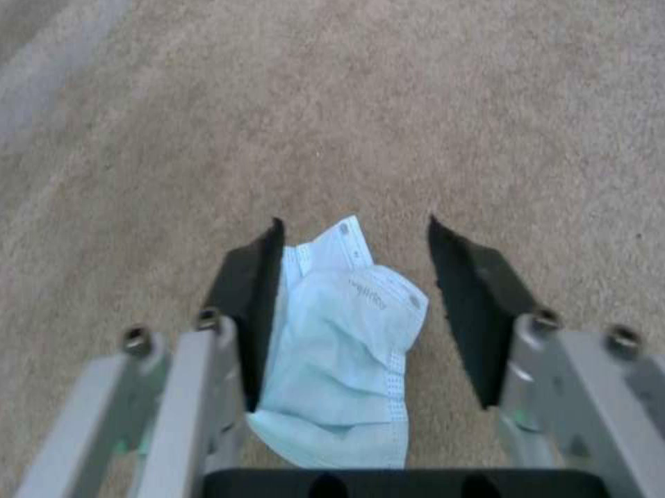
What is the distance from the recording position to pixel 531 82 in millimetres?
227

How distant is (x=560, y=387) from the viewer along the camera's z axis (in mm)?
72

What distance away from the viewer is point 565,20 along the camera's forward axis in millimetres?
238

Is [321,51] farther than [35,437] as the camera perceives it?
Yes

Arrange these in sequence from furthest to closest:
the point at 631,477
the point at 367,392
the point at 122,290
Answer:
1. the point at 122,290
2. the point at 367,392
3. the point at 631,477

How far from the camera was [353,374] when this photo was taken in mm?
164

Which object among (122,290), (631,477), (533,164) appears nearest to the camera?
(631,477)

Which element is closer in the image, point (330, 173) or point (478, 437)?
point (478, 437)

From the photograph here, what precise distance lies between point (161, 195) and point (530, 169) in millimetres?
268

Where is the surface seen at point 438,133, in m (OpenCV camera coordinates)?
(0.072, -0.059, 0.230)

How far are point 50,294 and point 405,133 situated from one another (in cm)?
28.5

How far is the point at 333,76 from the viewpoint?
27.3 centimetres

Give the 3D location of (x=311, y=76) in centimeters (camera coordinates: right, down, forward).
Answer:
(-1.7, -10.7, 27.9)

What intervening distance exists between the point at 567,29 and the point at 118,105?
38.4 centimetres

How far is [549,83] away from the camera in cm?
22.4

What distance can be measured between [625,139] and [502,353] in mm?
184

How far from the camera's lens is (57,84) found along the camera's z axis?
0.364m

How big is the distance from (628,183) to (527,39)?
0.102m

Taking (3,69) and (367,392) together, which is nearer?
(367,392)

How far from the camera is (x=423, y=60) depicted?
0.256m

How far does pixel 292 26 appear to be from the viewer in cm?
30.7

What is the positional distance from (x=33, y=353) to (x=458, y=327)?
294 mm

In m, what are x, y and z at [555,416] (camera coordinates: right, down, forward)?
(0.049, 0.028, 0.074)
